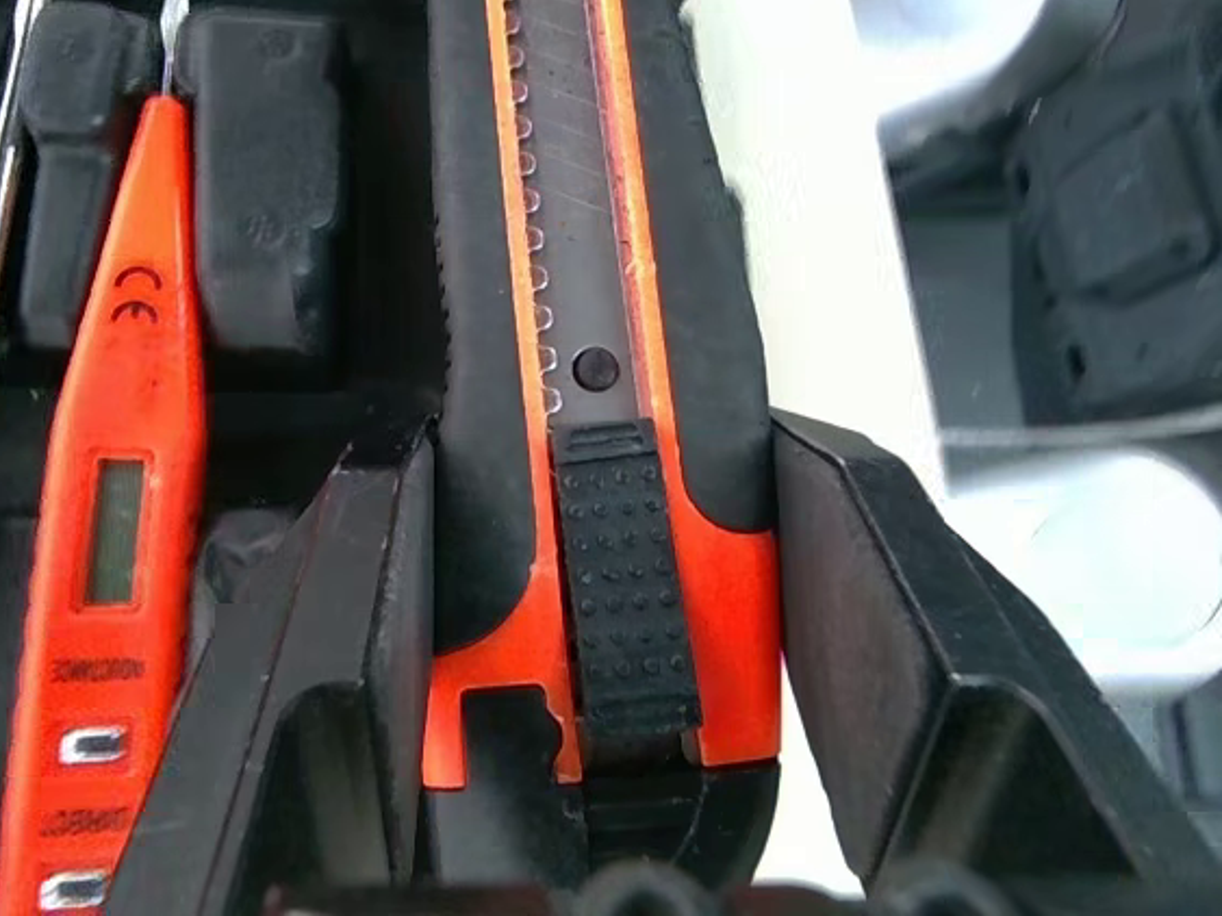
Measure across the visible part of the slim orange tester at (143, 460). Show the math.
Physical size: about 1.7 cm
Endpoints: (51, 449), (200, 467)
Size in pixels = sqrt((200 - 51)^2 + (467 - 449)^2) = 150 px
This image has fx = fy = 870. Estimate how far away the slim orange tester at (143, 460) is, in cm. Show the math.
Depth = focal length * physical size / size in pixels = 870 * 1.7 / 150 = 9.9 cm
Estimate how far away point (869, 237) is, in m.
0.153
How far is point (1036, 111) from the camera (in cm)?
33.0
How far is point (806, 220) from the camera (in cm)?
15.1
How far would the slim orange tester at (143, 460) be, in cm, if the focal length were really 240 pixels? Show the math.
Depth = focal length * physical size / size in pixels = 240 * 1.7 / 150 = 2.7 cm
